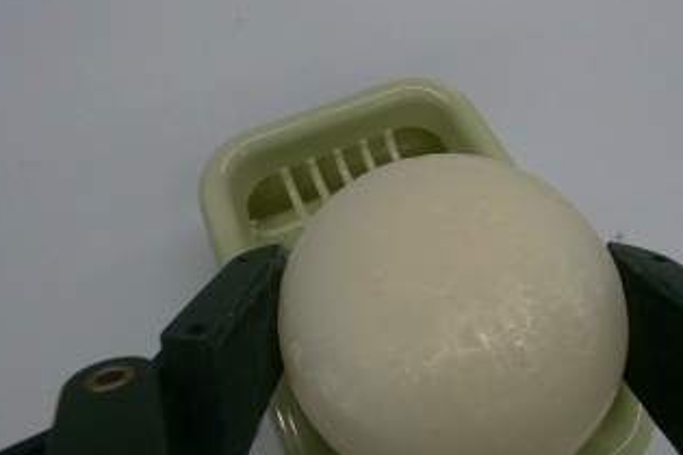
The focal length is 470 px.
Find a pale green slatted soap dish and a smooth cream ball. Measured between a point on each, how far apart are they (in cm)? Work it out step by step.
Pale green slatted soap dish: at (282, 165), depth: about 14.5 cm
Smooth cream ball: at (452, 308), depth: about 7.5 cm
Difference across the image: about 5.6 cm
Depth difference = 14.5 - 7.5 = 7.0 cm
Distance = sqrt(difference across the image^2 + depth difference^2) = sqrt(5.6^2 + 7.0^2) = 9.0 cm
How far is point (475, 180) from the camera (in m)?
0.09
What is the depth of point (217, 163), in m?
0.13
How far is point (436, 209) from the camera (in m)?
0.08
